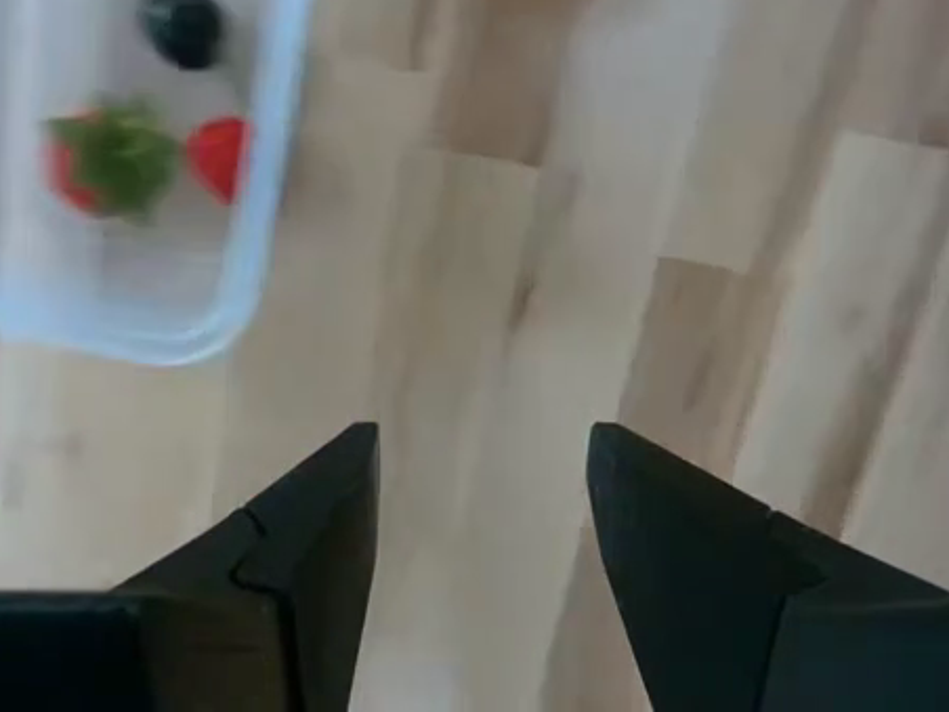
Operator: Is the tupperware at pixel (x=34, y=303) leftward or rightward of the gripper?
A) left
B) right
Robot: A
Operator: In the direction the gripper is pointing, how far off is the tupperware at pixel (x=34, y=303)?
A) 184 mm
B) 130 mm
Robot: B
